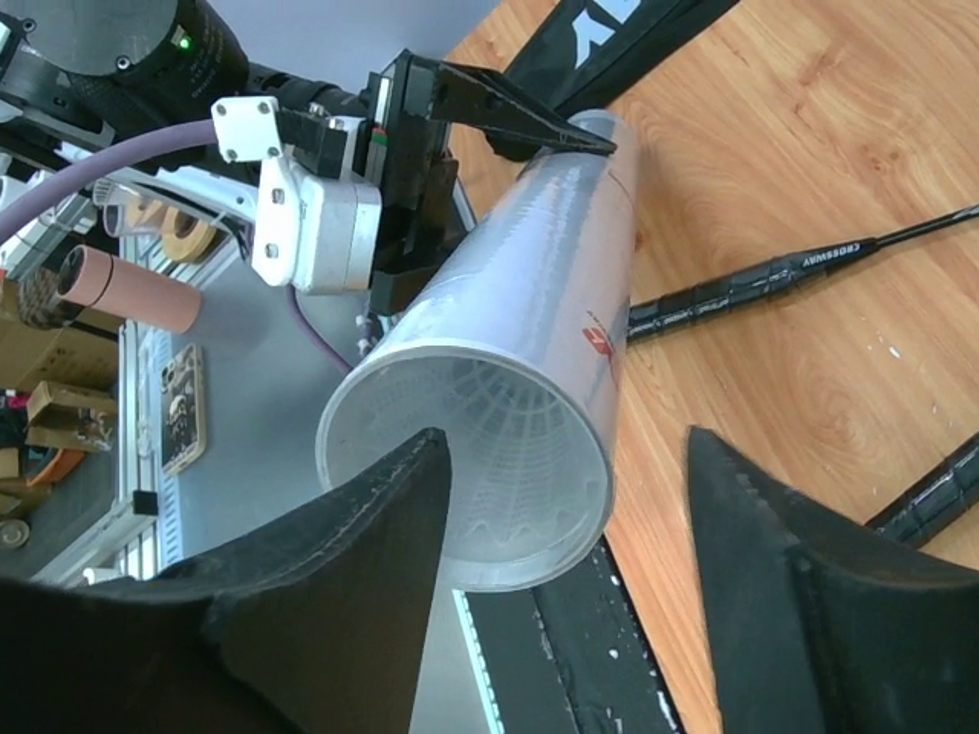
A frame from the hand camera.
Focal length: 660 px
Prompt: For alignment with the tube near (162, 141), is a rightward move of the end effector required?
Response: no

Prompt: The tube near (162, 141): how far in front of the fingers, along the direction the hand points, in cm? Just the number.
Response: 10.8

